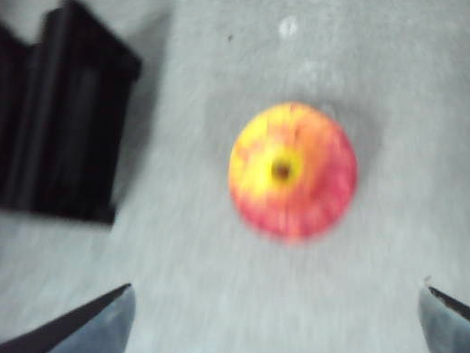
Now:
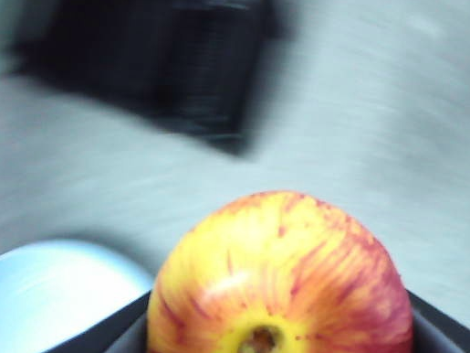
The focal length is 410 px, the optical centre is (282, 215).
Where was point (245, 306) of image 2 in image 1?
moved
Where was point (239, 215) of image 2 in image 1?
moved
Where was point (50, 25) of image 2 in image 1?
out of view
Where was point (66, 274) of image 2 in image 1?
out of view
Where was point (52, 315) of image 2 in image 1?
out of view
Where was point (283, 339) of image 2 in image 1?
moved
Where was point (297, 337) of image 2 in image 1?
moved
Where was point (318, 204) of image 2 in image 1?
moved
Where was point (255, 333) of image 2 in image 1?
moved
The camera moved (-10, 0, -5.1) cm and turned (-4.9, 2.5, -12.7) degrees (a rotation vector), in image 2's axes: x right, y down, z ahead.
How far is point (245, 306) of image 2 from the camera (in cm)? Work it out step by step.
In image 1: it moved, so can't triangulate
Depth: about 8.7 cm
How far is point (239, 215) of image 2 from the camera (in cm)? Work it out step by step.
In image 1: it moved, so can't triangulate
Depth: about 9.7 cm
